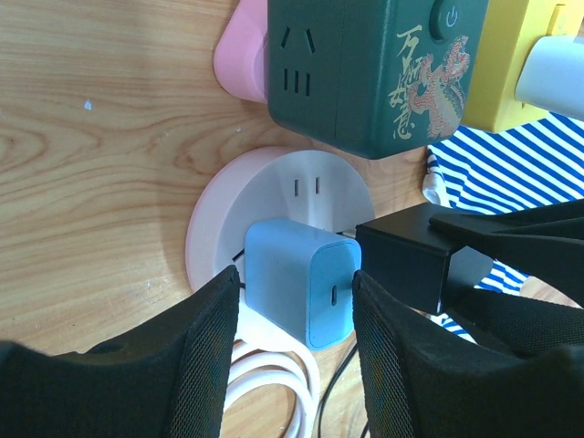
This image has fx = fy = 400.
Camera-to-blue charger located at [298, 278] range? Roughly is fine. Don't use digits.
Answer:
one hundred forty-two millimetres
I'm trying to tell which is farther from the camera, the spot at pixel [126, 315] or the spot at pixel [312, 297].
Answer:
the spot at pixel [126, 315]
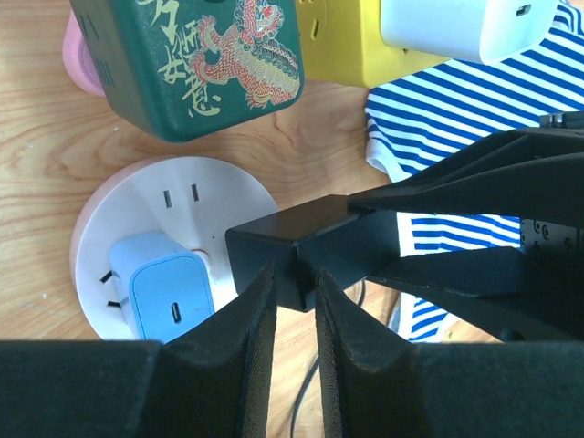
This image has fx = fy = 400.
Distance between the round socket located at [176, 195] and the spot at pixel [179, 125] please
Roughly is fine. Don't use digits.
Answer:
sixty-four millimetres
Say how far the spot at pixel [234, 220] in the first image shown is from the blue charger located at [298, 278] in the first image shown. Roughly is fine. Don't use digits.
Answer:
forty millimetres
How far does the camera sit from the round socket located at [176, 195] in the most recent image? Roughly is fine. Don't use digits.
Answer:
one hundred seventy-five millimetres
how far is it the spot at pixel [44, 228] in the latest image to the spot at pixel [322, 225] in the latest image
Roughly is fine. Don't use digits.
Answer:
one hundred twenty-three millimetres
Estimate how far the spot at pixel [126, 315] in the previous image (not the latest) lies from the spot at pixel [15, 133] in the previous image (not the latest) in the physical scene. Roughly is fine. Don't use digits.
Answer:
eighty-four millimetres
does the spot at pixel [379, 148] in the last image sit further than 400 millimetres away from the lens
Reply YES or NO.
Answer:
NO
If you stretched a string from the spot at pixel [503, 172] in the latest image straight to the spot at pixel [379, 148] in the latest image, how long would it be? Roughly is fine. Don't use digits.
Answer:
one hundred thirty-one millimetres
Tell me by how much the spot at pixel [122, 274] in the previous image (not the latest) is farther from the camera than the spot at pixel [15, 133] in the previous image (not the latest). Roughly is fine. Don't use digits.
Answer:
thirty-two millimetres
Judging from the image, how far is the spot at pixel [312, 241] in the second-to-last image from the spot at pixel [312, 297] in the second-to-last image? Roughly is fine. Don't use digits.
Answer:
twenty millimetres
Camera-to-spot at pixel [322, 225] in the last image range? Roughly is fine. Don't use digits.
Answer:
one hundred fifty-nine millimetres
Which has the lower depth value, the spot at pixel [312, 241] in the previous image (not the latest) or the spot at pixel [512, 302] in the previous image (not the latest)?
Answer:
the spot at pixel [312, 241] in the previous image (not the latest)
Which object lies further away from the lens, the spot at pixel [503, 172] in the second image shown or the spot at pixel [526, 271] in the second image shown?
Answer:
the spot at pixel [526, 271] in the second image shown
